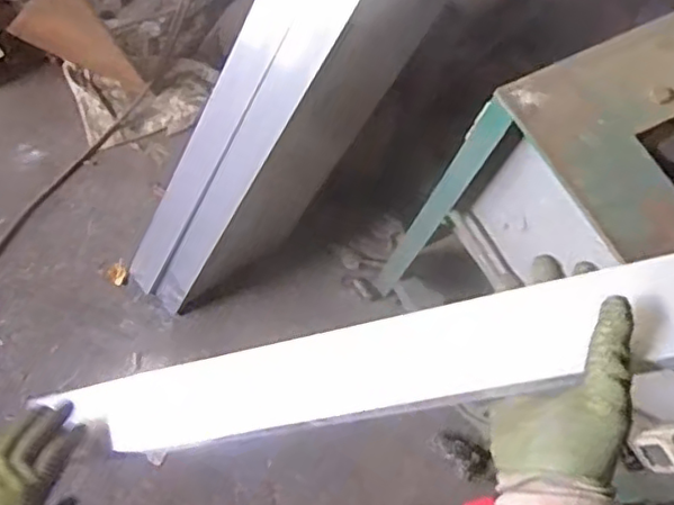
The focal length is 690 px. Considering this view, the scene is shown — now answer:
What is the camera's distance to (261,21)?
106.2 centimetres

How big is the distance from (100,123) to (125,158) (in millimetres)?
113

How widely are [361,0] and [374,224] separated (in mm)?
658

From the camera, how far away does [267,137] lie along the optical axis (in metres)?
1.142

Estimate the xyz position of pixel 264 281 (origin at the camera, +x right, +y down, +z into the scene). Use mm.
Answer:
(-169, 68, 1588)

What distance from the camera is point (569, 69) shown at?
1.001 metres

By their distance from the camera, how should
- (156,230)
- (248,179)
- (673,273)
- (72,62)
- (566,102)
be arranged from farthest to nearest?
1. (72,62)
2. (156,230)
3. (248,179)
4. (566,102)
5. (673,273)

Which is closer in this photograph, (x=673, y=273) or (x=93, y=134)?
(x=673, y=273)

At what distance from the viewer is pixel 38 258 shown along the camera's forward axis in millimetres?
1506

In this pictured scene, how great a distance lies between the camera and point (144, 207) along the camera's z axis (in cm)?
157.6

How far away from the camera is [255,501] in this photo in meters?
1.415

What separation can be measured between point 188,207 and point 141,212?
284 mm

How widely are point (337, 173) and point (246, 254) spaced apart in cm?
26.9

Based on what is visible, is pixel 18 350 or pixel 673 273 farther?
pixel 18 350

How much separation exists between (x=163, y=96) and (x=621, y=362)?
4.606 ft

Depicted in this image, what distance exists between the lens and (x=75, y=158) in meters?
1.593

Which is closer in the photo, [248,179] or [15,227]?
[248,179]

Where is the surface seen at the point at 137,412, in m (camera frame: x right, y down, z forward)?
(-0.220, 0.176, 0.740)

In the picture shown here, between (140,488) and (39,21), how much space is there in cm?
100.5

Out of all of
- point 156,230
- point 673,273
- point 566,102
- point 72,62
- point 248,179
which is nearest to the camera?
point 673,273

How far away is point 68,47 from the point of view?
4.970 feet

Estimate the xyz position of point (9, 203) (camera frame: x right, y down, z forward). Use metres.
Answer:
(-0.763, -0.116, 1.525)

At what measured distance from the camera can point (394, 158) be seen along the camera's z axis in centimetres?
149.1
